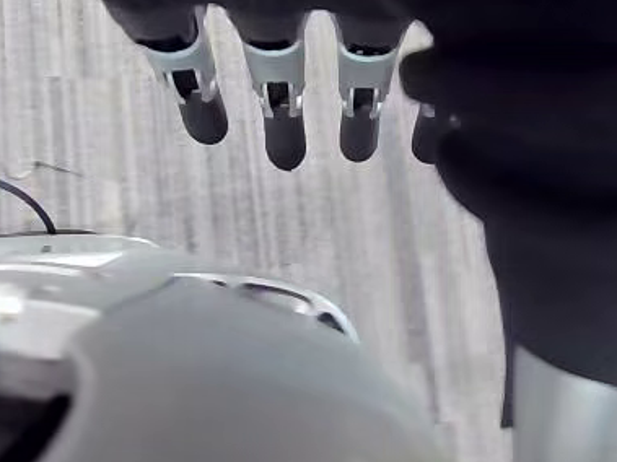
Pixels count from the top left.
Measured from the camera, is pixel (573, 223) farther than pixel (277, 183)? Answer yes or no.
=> no
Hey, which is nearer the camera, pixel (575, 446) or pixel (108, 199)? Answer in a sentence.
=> Pixel (575, 446) is the nearer one.
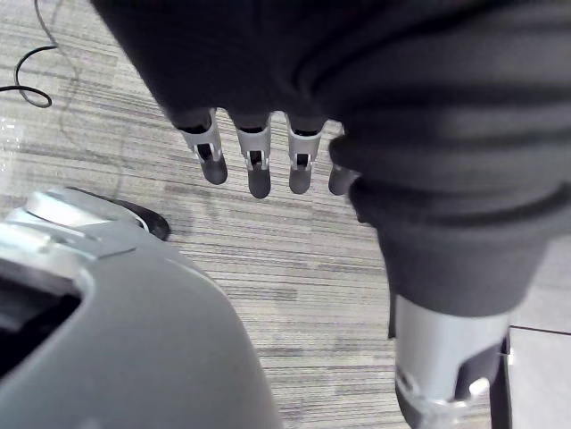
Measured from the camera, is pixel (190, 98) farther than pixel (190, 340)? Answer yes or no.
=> no
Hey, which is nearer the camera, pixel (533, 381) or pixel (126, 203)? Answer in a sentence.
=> Pixel (126, 203) is the nearer one.
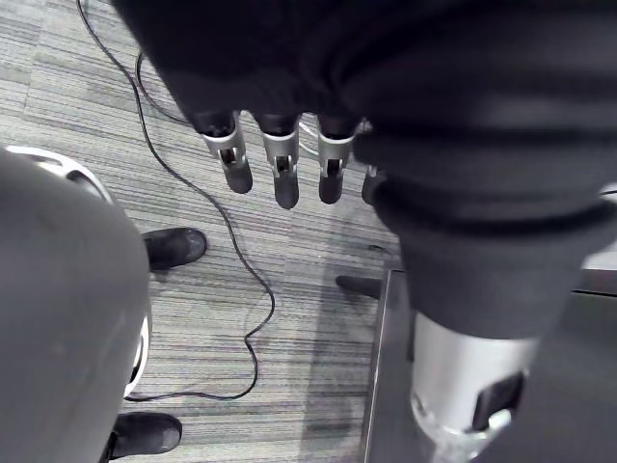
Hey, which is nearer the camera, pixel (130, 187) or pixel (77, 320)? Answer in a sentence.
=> Pixel (77, 320) is the nearer one.
